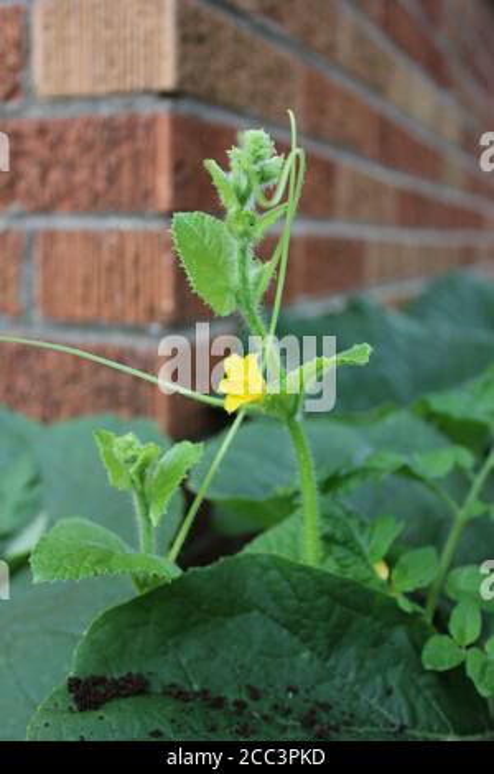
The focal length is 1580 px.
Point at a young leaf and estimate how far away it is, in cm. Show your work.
Location: (91, 555)
Edge pixels: (35, 549), (177, 567)
Size in pixels = √((177 − 35)² + (567 − 549)²) = 143 px
True size ≈ 6.2 cm
Distance = focal length × true size / size in pixels = 1580 × 6.2 / 143 = 68.5 cm
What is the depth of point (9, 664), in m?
0.76
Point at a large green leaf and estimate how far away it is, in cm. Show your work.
Location: (282, 468)
Edge pixels: (193, 488), (433, 428)
Size in pixels = √((433 − 193)² + (488 − 428)²) = 247 px
True size ≈ 14.7 cm
Distance = focal length × true size / size in pixels = 1580 × 14.7 / 247 = 94.0 cm
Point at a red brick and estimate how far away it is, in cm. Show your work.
Location: (107, 277)
Edge pixels: (37, 272), (175, 282)
Size in pixels = √((175 − 37)² + (282 − 272)²) = 138 px
True size ≈ 9.4 cm
Distance = focal length × true size / size in pixels = 1580 × 9.4 / 138 = 107.6 cm
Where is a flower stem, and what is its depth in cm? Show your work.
Location: (307, 493)
Edge pixels: (295, 419), (316, 565)
Size in pixels = √((316 − 295)² + (565 − 419)²) = 148 px
True size ≈ 6.8 cm
Distance = focal length × true size / size in pixels = 1580 × 6.8 / 148 = 72.6 cm
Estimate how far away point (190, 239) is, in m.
0.70
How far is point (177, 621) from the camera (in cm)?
71.6
